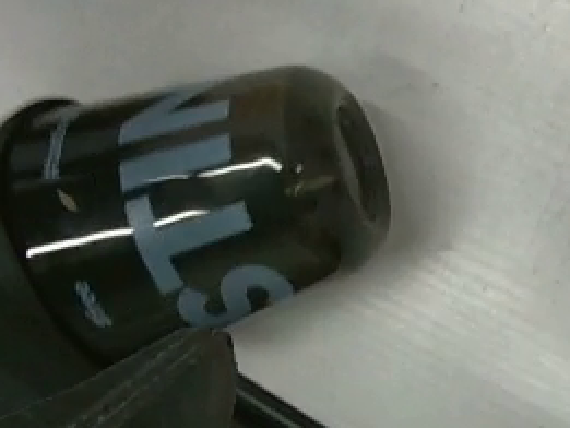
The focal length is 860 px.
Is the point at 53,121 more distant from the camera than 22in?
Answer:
no
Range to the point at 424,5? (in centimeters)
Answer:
around 27.9cm
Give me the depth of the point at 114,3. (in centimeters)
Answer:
around 34.2cm
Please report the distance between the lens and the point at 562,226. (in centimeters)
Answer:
around 25.8cm
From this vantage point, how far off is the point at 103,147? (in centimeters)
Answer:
around 24.8cm
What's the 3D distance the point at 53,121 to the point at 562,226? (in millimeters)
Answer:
around 155mm
